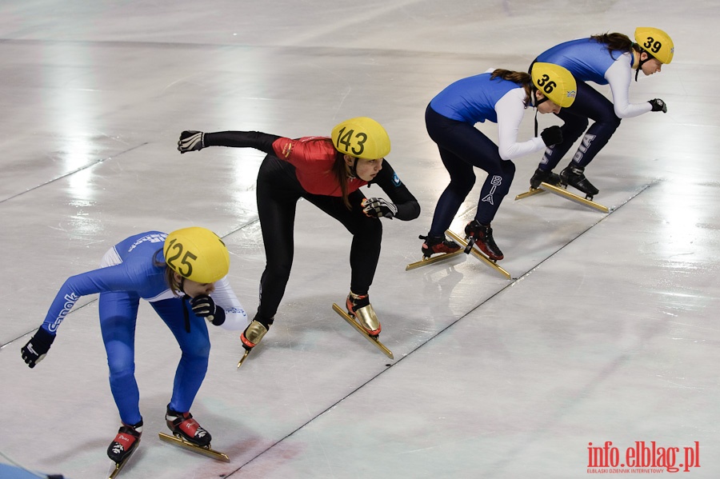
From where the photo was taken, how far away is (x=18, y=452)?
8789 millimetres

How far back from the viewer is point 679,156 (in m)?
16.9

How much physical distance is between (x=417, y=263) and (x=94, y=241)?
8.88 feet

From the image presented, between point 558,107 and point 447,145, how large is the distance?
0.98 meters

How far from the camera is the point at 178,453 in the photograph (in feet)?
28.8

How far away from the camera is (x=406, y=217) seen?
10.1m

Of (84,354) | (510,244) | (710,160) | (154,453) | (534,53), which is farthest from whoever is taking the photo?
(534,53)

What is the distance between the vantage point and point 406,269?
12820mm

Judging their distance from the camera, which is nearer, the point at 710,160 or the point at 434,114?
the point at 434,114

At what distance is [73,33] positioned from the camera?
2981cm

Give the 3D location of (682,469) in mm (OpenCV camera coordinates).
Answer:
(1485, 1056, 8367)

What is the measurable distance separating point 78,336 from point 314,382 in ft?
6.02

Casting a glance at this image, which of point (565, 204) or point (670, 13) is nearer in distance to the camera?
point (565, 204)

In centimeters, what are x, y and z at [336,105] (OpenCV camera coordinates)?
(-26, -150, 2039)

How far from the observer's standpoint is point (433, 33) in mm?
27250

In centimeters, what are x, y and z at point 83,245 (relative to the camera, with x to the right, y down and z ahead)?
(-210, 5, 1381)

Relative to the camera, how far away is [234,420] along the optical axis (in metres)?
9.30

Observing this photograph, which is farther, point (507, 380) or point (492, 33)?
point (492, 33)

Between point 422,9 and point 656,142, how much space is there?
13131 mm

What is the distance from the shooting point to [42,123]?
67.2ft

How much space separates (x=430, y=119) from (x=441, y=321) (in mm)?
1779

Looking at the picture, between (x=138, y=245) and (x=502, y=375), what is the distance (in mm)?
2680

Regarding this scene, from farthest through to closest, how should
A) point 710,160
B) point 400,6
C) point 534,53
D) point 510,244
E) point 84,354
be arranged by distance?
point 400,6 > point 534,53 > point 710,160 > point 510,244 > point 84,354
